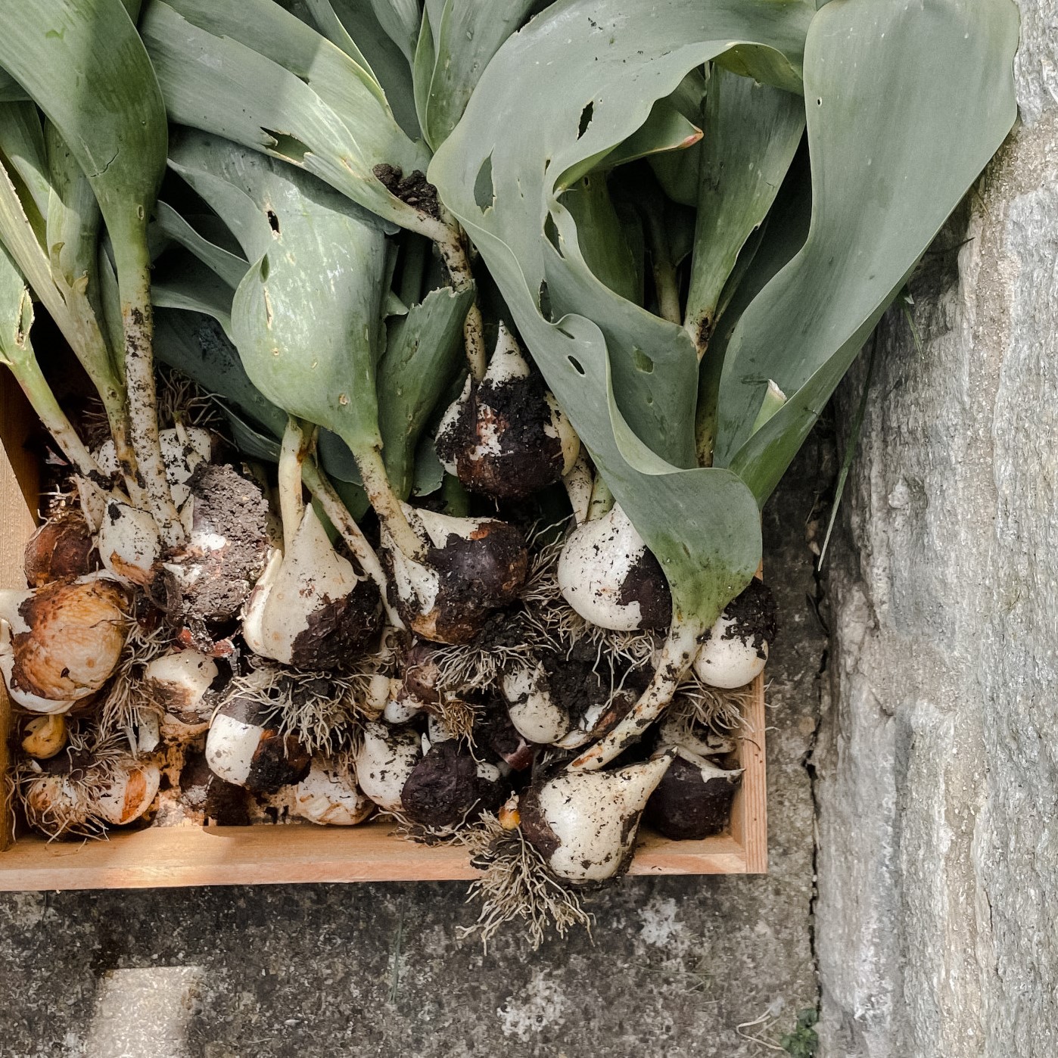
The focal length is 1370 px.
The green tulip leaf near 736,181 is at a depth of 38.4cm.
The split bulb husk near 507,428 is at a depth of 40.3cm.
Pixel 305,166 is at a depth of 39.2cm.
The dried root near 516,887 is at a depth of 42.7cm.
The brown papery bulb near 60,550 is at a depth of 45.1cm.
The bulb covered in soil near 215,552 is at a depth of 42.5cm.
